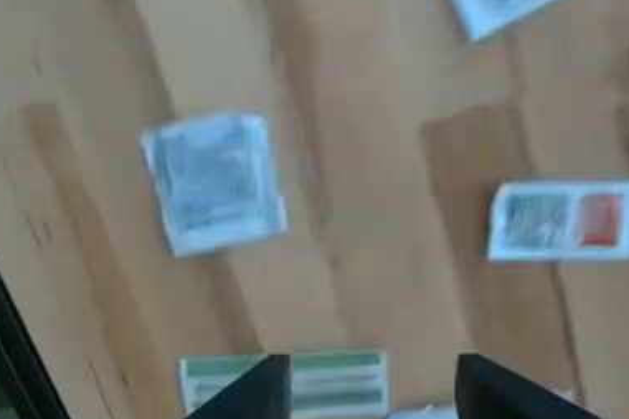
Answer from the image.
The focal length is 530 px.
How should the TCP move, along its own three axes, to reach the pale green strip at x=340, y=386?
0.7 cm to the left, 7.4 cm down, 11.4 cm forward

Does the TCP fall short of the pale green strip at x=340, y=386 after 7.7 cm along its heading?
yes

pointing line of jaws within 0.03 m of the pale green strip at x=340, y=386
no

